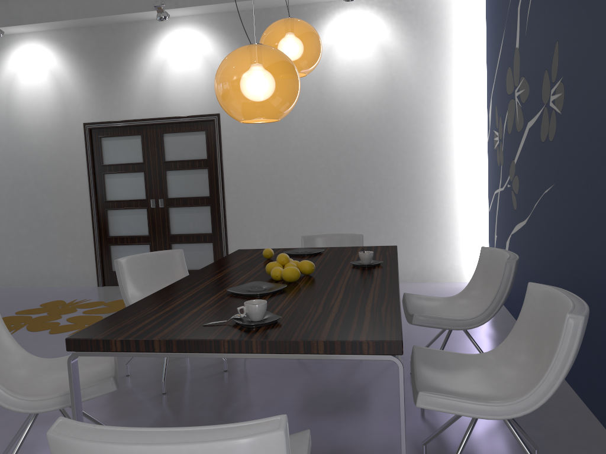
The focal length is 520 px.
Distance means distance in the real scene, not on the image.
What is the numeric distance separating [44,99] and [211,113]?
2188mm

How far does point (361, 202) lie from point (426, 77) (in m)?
1.55

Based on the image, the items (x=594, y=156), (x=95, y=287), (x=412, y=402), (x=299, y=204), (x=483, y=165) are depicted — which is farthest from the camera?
(x=95, y=287)

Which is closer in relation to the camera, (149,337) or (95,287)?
(149,337)

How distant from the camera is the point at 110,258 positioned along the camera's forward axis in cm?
664

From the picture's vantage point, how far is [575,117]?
2819 millimetres

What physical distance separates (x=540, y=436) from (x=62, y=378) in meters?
2.22

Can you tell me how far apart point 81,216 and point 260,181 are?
2.36m

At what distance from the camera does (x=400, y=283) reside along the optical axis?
602 cm

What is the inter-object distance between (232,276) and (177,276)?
1.12m

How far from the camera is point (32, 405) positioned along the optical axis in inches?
79.2

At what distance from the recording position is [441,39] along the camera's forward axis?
18.6 feet

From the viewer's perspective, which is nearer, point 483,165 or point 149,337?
point 149,337

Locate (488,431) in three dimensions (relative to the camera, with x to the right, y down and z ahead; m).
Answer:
(0.91, 1.00, 2.57)

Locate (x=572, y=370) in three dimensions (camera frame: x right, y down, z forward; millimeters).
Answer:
(1538, 822, 2994)

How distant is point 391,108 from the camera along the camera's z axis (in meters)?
5.85

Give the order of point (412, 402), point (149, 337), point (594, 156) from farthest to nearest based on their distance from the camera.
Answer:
1. point (412, 402)
2. point (594, 156)
3. point (149, 337)

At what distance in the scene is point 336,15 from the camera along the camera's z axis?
19.2ft

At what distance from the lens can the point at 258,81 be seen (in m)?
2.01

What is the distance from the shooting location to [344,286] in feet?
7.79

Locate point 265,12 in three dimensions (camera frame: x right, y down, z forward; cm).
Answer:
(-43, -244, 597)

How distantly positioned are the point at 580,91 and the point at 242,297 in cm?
204
